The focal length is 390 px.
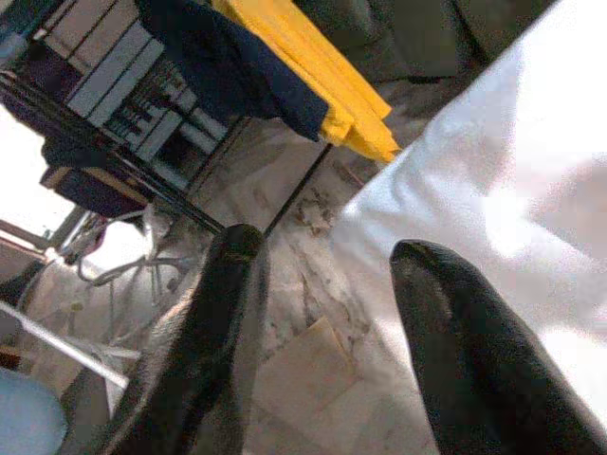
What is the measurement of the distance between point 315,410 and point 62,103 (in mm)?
958

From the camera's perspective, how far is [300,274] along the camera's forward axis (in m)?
1.118

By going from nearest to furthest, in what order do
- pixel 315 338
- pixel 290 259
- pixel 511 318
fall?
pixel 511 318 → pixel 315 338 → pixel 290 259

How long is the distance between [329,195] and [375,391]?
606mm

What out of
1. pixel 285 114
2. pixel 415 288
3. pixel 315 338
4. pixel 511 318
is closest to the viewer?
pixel 511 318

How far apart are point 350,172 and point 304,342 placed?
541 millimetres

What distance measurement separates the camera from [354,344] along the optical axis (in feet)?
2.959

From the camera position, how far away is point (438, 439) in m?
0.073

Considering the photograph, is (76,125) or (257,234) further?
(76,125)

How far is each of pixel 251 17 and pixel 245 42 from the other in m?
0.068

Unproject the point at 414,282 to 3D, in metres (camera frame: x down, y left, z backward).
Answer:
(0.012, -0.024, -0.085)

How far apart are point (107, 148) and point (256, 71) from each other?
0.683m

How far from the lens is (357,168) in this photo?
1.201m

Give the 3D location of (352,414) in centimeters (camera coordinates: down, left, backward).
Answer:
(40.9, -10.1, -82.7)

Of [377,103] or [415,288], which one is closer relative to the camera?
[415,288]

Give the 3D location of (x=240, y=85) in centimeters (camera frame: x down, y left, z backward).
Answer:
(-23.7, 11.0, -64.3)

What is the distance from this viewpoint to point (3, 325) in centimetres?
71.2

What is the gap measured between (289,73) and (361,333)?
60.6 centimetres

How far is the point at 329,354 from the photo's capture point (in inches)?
36.48

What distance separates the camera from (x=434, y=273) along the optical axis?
7.6 cm

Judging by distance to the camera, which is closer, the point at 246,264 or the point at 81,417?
the point at 246,264

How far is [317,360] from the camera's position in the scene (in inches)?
36.88

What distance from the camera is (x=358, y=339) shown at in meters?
0.901
